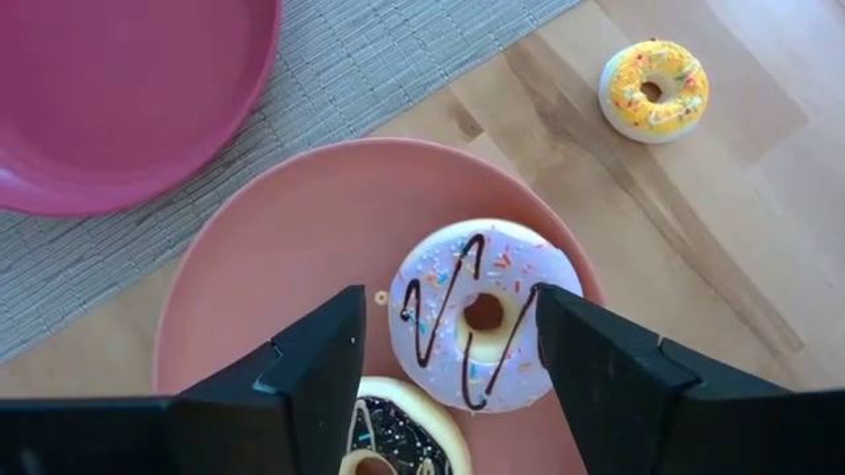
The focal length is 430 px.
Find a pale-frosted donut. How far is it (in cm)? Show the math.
Position in the image: (475, 317)
Edges: (449, 404), (508, 222)
Size in pixels = √((508 - 449)² + (404 - 222)²) = 191 px
Real size ≈ 7.8 cm
Distance from the camera = focal length · real size / size in pixels = 430 · 7.8 / 191 = 17.6 cm
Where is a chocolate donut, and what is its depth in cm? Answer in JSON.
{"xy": [384, 450], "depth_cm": 17.2}
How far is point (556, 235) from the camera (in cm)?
18.4
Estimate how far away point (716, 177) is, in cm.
21.2
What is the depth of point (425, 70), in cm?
22.2
